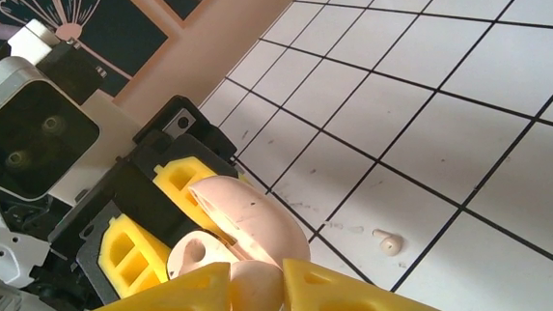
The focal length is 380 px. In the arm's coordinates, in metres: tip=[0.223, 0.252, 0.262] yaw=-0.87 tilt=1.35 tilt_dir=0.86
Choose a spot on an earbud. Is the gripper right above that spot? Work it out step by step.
Earbud: pixel (256, 291)
Where the gripper would land: (256, 281)
Gap right in the image ~ 0.000 m
Gap up in the image ~ -0.003 m
Image right, in the arm's axes = (cos(yaw), sin(yaw)) = (cos(-0.87), sin(-0.87)) = (0.645, -0.764)
Image up, in the arm's axes = (-sin(yaw), cos(yaw)) = (0.764, 0.645)
Move = gap right * image right + gap up * image up = 0.000 * (0.645, -0.764) + (-0.003) * (0.764, 0.645) = (-0.002, -0.002) m
New position = tip + move = (0.223, 0.252) + (-0.002, -0.002) = (0.221, 0.250) m
Length of the move = sqrt((-0.002)**2 + (-0.002)**2) = 0.003 m
Lined up (within 0.02 m)? 0.003 < 0.02, so yes
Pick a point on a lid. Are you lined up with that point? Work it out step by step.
Lid: pixel (248, 218)
Where the gripper would land: (256, 281)
Gap right in the image ~ -0.006 m
Gap up in the image ~ 0.024 m
Image right, in the arm's axes = (cos(yaw), sin(yaw)) = (cos(-0.87), sin(-0.87)) = (0.645, -0.764)
Image up, in the arm's axes = (-sin(yaw), cos(yaw)) = (0.764, 0.645)
Move = gap right * image right + gap up * image up = -0.006 * (0.645, -0.764) + 0.024 * (0.764, 0.645) = (0.014, 0.020) m
New position = tip + move = (0.223, 0.252) + (0.014, 0.020) = (0.237, 0.272) m
Length of the move = sqrt(0.014**2 + 0.020**2) = 0.024 m
Lined up (within 0.02 m)? 0.024 >= 0.02, so no
